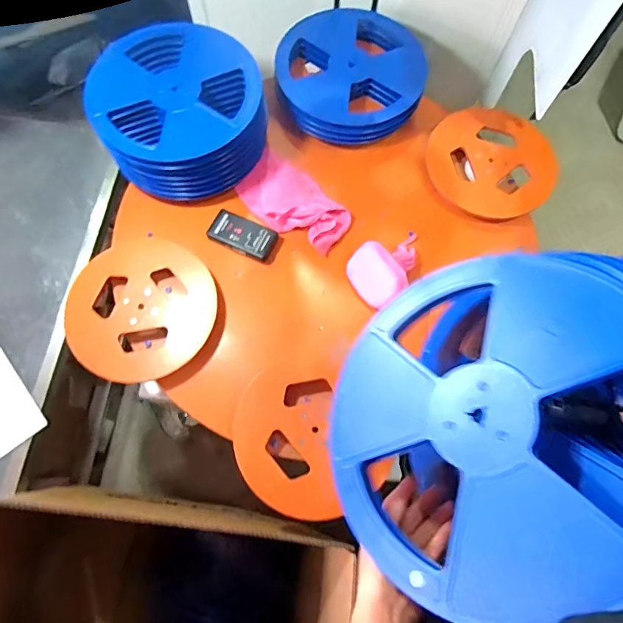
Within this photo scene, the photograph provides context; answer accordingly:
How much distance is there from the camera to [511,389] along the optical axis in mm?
396

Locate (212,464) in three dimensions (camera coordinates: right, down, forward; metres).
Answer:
(-0.291, 0.449, 1.299)

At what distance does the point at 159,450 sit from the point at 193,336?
0.580 m

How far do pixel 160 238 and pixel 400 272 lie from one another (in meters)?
0.473

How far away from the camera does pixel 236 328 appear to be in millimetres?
821

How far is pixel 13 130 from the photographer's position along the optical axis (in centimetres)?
102.9

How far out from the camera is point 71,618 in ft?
3.144

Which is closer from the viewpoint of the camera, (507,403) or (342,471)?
(507,403)

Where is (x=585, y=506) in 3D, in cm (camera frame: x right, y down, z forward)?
(20.7, 14.7, 33.5)

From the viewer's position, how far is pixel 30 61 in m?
1.494

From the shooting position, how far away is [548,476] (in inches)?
14.04

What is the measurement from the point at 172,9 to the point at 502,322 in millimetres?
1597

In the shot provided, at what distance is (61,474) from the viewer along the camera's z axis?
3.554ft

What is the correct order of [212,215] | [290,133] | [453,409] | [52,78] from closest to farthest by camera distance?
[453,409]
[212,215]
[290,133]
[52,78]

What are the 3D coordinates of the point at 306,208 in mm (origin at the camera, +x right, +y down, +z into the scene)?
(-10, -206, 888)

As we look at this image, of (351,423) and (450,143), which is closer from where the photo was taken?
(351,423)

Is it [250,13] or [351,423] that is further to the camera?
[250,13]

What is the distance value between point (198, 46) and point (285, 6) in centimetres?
33.4

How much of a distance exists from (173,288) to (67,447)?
0.579 meters

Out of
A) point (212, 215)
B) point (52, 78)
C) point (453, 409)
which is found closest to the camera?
point (453, 409)

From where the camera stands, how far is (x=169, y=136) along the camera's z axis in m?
0.791

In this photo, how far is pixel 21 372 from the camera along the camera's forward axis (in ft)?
2.738

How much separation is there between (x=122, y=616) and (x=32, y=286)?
2.522 ft
